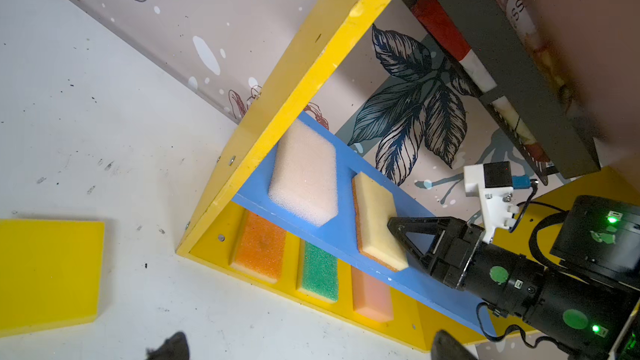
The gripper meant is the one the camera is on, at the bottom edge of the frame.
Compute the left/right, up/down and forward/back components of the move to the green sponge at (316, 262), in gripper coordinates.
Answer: right: 2 cm, then down: 18 cm, then forward: 26 cm
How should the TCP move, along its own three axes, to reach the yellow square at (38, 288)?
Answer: left: 22 cm, then down: 7 cm, then forward: 10 cm
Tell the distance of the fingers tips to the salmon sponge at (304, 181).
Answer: 17 cm
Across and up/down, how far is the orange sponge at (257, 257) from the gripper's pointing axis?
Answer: left: 7 cm, then down: 13 cm
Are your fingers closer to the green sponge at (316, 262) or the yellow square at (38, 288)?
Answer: the yellow square
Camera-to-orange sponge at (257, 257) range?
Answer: 34 cm
